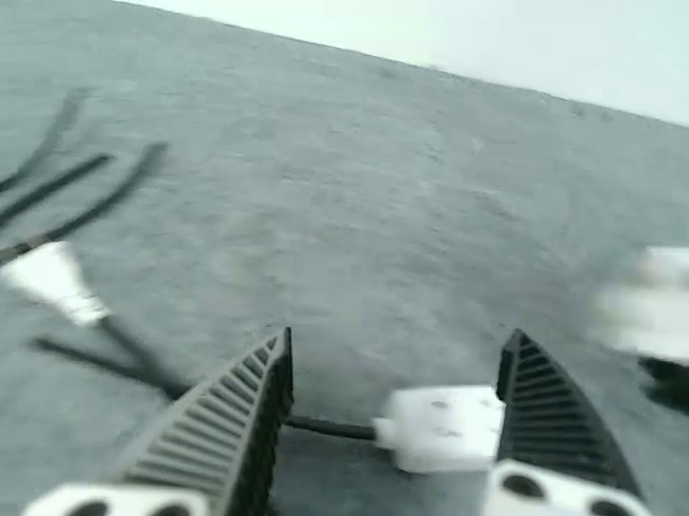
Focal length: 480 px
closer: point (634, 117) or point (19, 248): point (19, 248)
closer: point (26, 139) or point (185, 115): point (26, 139)
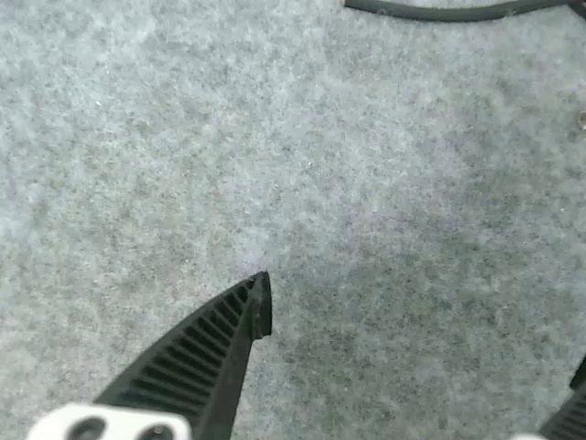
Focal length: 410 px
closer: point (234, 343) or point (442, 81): point (234, 343)
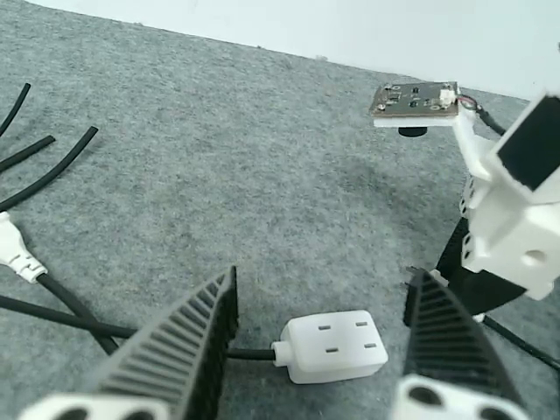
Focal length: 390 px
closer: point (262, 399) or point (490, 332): point (262, 399)
